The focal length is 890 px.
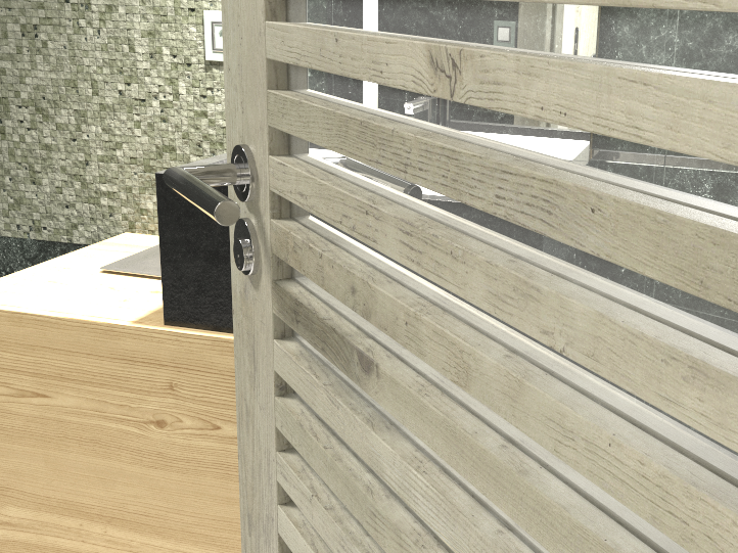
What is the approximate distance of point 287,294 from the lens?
93 centimetres

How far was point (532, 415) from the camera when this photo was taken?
55cm

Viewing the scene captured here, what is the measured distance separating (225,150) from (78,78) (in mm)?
464

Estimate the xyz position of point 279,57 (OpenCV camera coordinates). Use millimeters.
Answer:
(-82, -207, 867)

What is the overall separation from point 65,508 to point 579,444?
1902mm

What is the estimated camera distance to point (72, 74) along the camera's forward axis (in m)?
2.63

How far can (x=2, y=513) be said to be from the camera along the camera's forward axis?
2259 mm

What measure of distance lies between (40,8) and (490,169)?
2362mm

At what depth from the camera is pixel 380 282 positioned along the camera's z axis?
74cm

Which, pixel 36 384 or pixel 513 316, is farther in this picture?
pixel 36 384

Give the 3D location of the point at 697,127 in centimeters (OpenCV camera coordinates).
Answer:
(15, -7, 39)

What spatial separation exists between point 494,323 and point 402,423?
5.8 inches

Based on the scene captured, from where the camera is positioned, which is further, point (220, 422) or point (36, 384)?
point (36, 384)

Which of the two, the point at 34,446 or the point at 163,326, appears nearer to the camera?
the point at 163,326

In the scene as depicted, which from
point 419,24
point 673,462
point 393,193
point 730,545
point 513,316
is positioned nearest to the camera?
point 730,545

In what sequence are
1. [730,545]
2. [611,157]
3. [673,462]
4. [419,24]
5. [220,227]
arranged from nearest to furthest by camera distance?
[730,545] < [673,462] < [611,157] < [419,24] < [220,227]

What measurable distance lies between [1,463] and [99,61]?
3.52ft

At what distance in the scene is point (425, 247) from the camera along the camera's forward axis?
65cm

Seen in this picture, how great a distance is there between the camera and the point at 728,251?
0.38 m

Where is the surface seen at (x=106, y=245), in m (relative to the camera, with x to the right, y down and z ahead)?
(-0.69, -0.09, 2.57)

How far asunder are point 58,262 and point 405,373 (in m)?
1.88

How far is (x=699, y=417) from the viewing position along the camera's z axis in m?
0.41

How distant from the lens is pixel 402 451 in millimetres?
742
